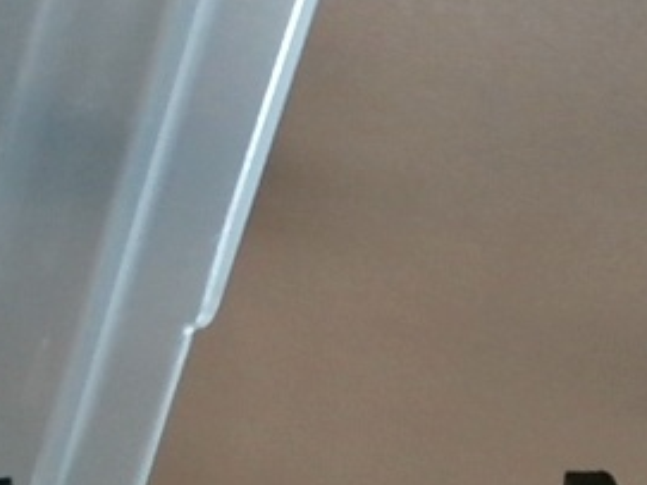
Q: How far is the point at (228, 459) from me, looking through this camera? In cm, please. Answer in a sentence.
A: In camera coordinates, the point at (228, 459) has a depth of 36.0 centimeters.
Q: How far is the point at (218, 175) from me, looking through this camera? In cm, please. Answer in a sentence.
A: In camera coordinates, the point at (218, 175) has a depth of 24.3 centimeters.
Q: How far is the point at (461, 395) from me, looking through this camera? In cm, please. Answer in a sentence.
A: In camera coordinates, the point at (461, 395) has a depth of 36.0 centimeters.
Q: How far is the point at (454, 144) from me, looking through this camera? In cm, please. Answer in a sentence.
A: In camera coordinates, the point at (454, 144) has a depth of 32.6 centimeters.
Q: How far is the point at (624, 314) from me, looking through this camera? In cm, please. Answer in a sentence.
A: In camera coordinates, the point at (624, 314) has a depth of 35.6 centimeters.
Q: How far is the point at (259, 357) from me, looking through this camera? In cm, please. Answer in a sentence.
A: In camera coordinates, the point at (259, 357) has a depth of 34.7 centimeters.
